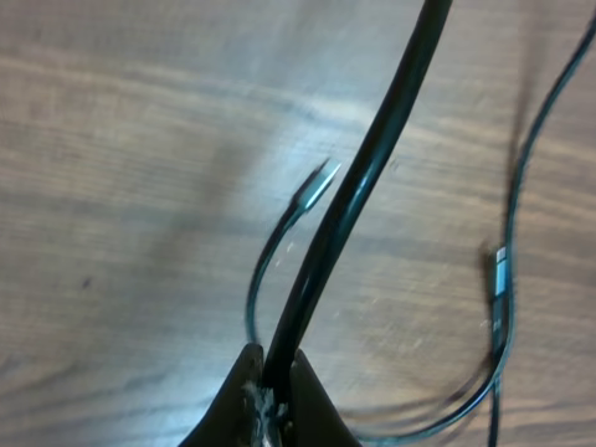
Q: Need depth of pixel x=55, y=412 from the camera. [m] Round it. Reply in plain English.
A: Seen from the camera, pixel x=55, y=412 lies at a depth of 0.22 m.
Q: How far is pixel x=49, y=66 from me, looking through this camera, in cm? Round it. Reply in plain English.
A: In camera coordinates, pixel x=49, y=66 has a depth of 20 cm.
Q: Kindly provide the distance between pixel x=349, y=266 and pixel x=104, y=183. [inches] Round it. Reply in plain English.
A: The distance of pixel x=349, y=266 from pixel x=104, y=183 is about 6 in.
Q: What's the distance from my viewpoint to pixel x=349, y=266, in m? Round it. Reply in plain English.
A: The range from the camera to pixel x=349, y=266 is 0.23 m.
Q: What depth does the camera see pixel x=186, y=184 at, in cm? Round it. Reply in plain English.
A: Pixel x=186, y=184 lies at roughly 21 cm from the camera.
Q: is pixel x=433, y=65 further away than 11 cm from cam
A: yes
